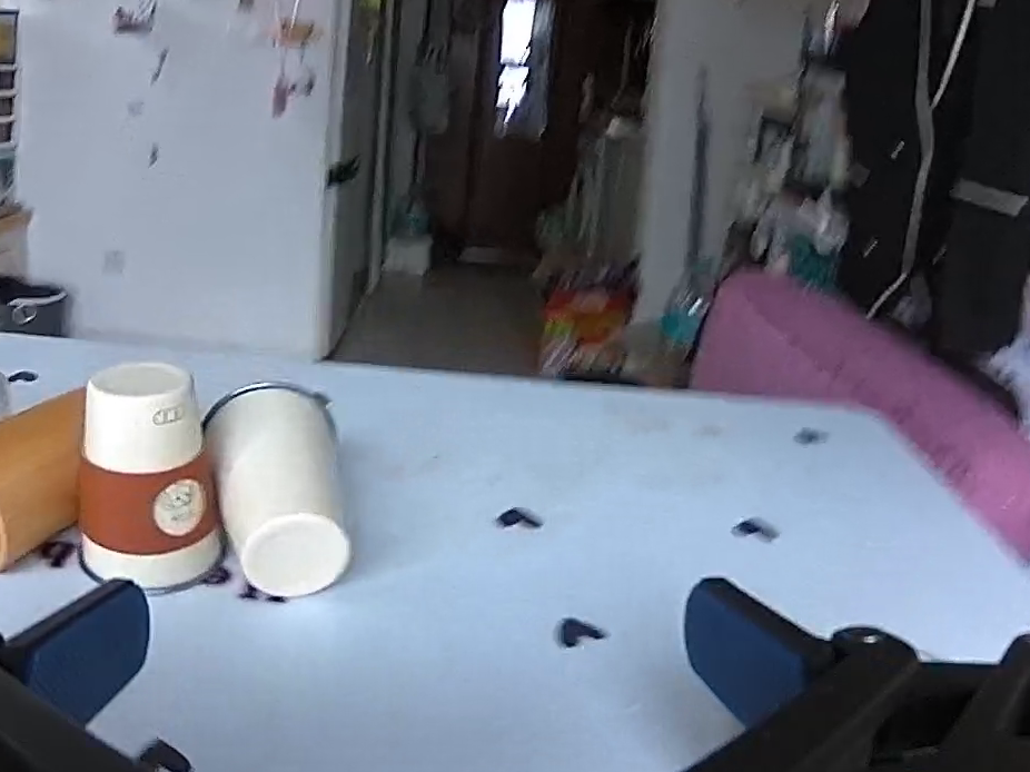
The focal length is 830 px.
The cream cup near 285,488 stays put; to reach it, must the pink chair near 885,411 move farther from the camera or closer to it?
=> Closer
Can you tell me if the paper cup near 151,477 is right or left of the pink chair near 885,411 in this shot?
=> Left
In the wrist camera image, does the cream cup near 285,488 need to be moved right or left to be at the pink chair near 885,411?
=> Right
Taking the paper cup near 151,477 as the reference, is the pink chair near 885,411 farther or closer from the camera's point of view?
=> Farther
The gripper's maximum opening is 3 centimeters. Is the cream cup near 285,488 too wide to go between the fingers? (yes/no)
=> Yes
